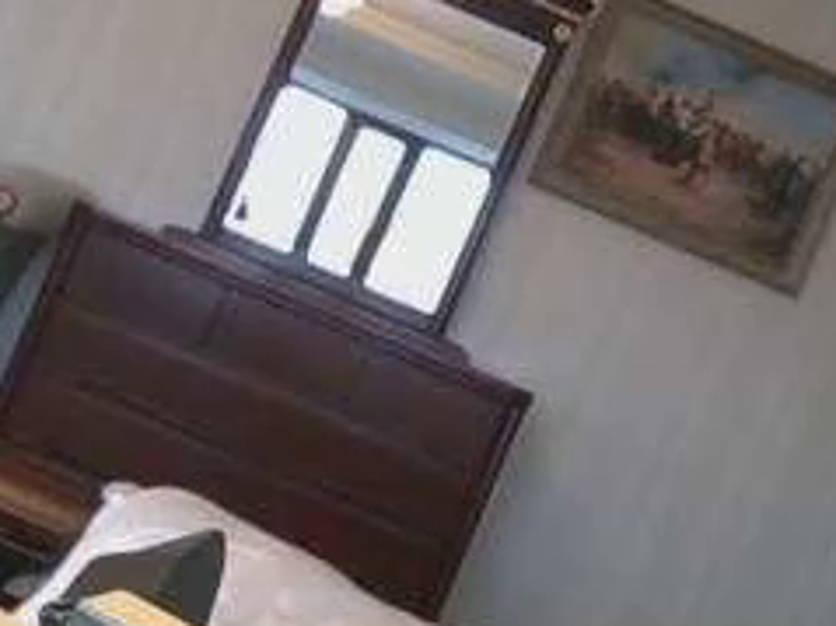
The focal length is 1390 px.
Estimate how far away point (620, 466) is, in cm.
374.8
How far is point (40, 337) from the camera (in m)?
3.202
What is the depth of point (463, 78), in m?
3.733
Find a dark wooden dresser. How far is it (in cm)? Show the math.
Location: (169, 365)
Edge pixels: (32, 316), (481, 502)
Size in the image = √((481 − 32)² + (502 − 316)²) = 486 px
Real size ≈ 113.3 cm
Depth = focal length × real size ÷ size in the image = 1390 × 113.3 ÷ 486 = 324.0 cm
